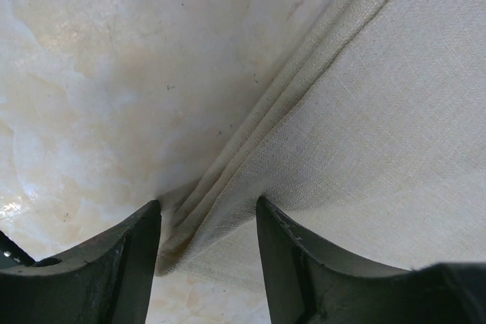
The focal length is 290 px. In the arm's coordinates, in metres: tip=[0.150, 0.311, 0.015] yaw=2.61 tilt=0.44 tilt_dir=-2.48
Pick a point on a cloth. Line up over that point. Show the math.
Cloth: pixel (365, 143)
Where the gripper would land: (207, 204)
Offset right in the picture ~ 0.081 m
Offset up in the picture ~ 0.029 m
Picture right, in the arm's axes = (cos(yaw), sin(yaw)) = (cos(2.61), sin(2.61)) = (-0.862, 0.507)
Picture up, in the arm's axes = (-sin(yaw), cos(yaw)) = (-0.507, -0.862)
Move = offset right * picture right + offset up * picture up = 0.081 * (-0.862, 0.507) + 0.029 * (-0.507, -0.862) = (-0.085, 0.016) m
Goal = tip + move = (0.150, 0.311) + (-0.085, 0.016) = (0.065, 0.327) m
Distance to move = sqrt((-0.085)**2 + 0.016**2) = 0.086 m
Already lined up (within 0.02 m)? 0.086 >= 0.02, so no
